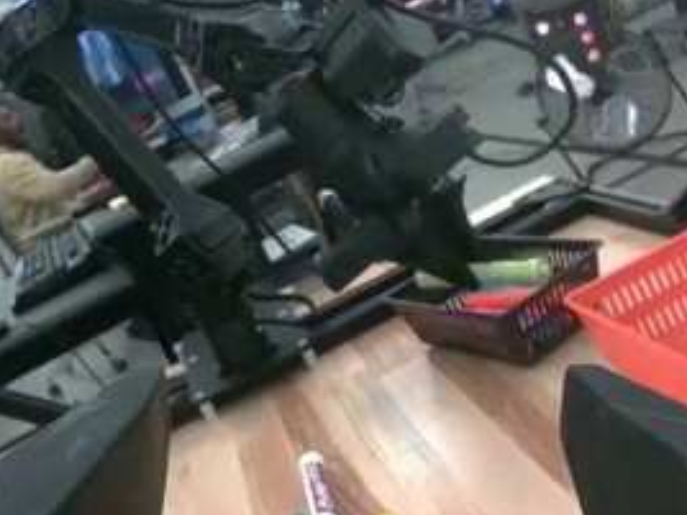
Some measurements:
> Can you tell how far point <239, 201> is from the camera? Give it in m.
1.247 m.
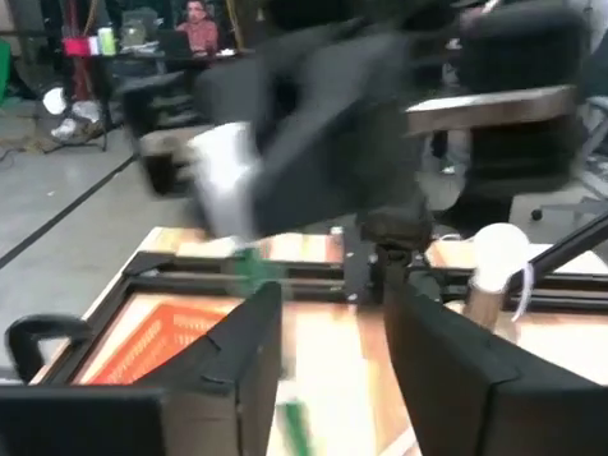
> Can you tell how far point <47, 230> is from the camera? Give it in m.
2.493 m.
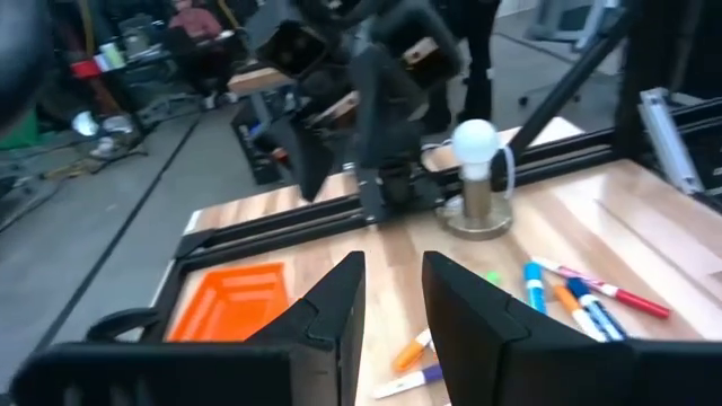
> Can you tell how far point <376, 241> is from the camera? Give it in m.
0.543 m.
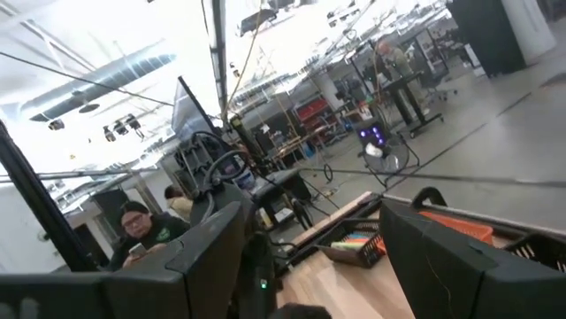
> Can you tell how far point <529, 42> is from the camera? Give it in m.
4.146 m.
